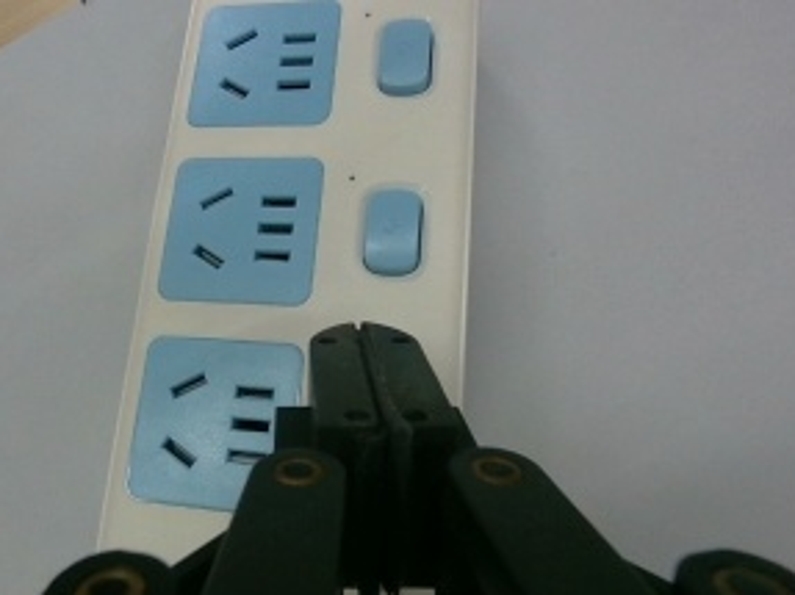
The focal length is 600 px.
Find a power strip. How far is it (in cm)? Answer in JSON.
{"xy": [306, 220], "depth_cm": 12.8}
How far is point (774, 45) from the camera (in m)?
0.150
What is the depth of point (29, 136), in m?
0.187
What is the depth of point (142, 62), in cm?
18.6
